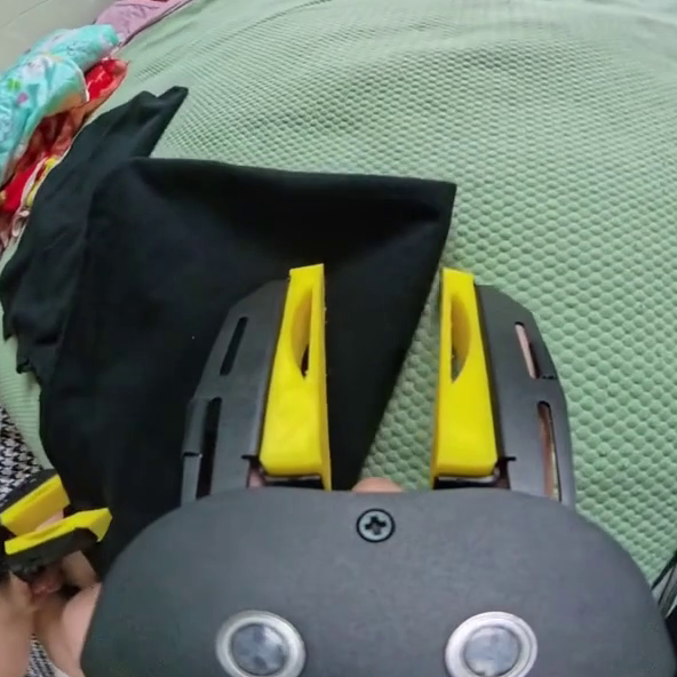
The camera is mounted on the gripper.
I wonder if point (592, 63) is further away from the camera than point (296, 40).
no

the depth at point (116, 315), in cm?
21

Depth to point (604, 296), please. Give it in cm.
12

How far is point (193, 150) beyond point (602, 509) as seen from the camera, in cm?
13

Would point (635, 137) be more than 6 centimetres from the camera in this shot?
yes

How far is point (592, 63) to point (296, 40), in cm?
28

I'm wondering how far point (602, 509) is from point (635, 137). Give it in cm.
22

